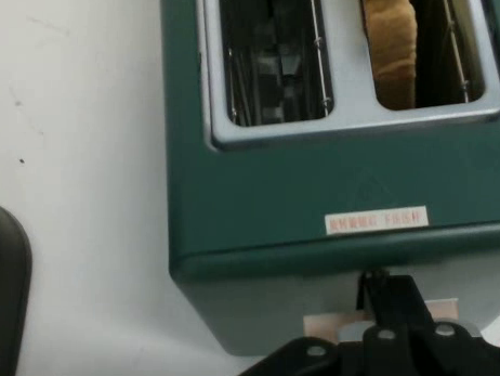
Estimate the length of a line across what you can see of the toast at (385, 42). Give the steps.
True size ~ 1.5 cm
Edge pixels: (368, 44), (415, 41)
Apparent size = sqrt((415 - 368)**2 + (44 - 41)**2) = 47 px
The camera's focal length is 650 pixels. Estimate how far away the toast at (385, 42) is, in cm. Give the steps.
Depth = focal length * true size / apparent size = 650 * 1.5 / 47 = 20.7 cm
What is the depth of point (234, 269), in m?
0.19
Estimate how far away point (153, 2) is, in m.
0.42
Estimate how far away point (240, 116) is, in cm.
22.3
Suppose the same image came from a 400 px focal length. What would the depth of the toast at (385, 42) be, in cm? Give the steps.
Depth = focal length * true size / apparent size = 400 * 1.5 / 47 = 12.8 cm
